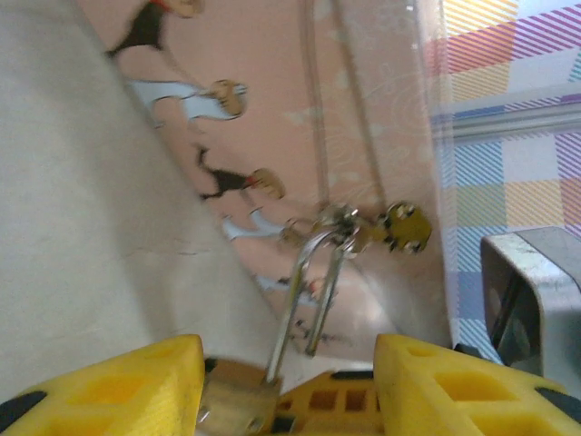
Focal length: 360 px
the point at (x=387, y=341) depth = 8.5 cm
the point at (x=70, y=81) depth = 9.4 cm
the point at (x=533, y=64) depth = 56.6 cm
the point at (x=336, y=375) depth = 14.0 cm
